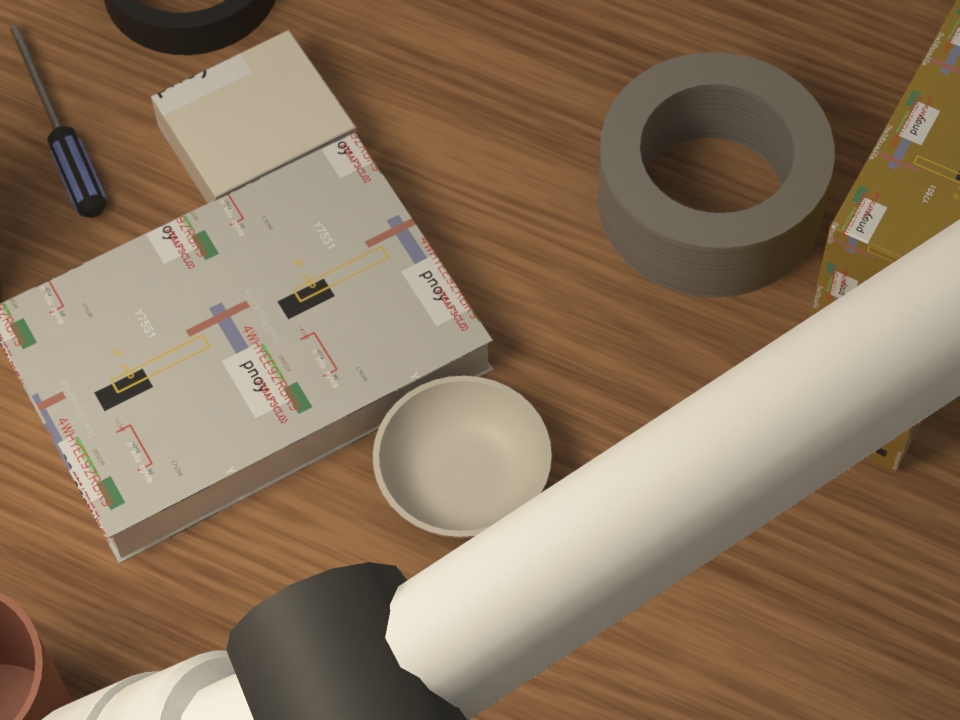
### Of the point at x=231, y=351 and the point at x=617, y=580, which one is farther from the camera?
point at x=231, y=351

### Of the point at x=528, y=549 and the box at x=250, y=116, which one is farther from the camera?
box at x=250, y=116

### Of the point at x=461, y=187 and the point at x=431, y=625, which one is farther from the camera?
point at x=461, y=187

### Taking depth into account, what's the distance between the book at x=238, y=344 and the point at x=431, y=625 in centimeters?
40.8

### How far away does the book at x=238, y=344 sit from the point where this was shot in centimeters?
108.6

